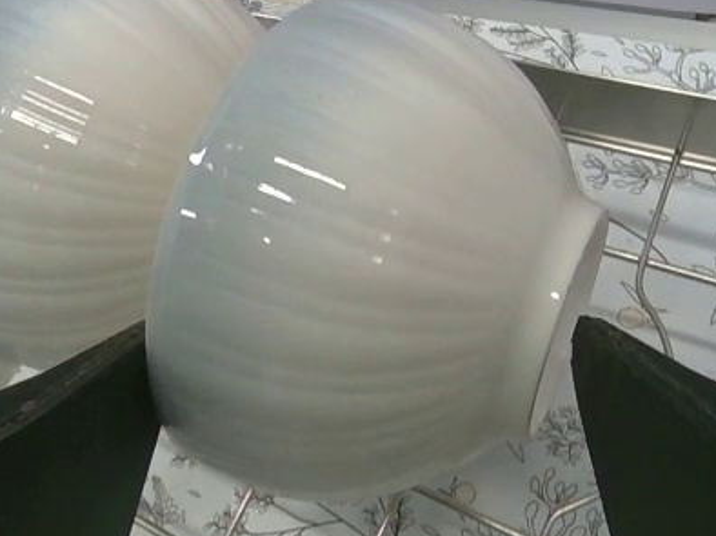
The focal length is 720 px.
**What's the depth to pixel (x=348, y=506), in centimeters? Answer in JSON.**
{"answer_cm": 24}

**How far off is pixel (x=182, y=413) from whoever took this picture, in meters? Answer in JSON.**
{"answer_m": 0.13}

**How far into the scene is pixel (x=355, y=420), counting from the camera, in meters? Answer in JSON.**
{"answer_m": 0.13}

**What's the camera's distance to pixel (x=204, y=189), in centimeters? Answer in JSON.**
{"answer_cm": 12}

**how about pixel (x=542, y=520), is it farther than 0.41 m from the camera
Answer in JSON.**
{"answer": false}

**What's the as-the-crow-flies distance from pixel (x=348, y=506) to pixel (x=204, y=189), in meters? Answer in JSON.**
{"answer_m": 0.15}

